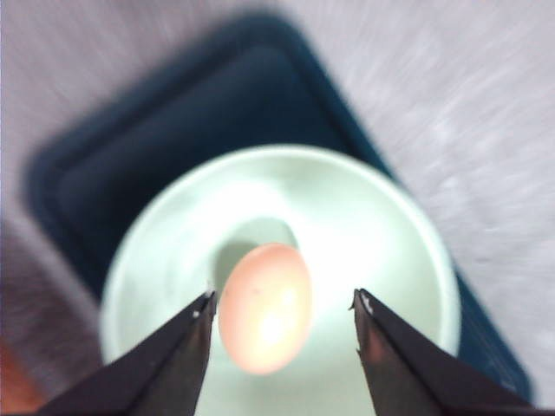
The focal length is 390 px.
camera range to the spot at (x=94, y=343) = 20.3 cm.
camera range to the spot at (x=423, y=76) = 21.6 cm.
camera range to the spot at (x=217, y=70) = 20.5 cm.
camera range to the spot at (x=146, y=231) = 15.4 cm.
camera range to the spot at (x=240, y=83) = 20.6 cm.
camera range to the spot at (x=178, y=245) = 17.9 cm.
